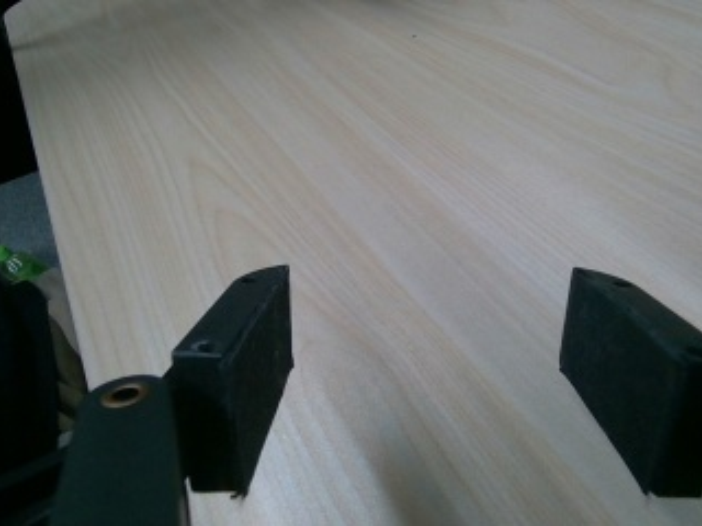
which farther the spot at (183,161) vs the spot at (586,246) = The spot at (183,161).
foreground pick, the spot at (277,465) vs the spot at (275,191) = The spot at (277,465).
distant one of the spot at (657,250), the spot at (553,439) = The spot at (657,250).
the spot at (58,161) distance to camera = 26 centimeters.
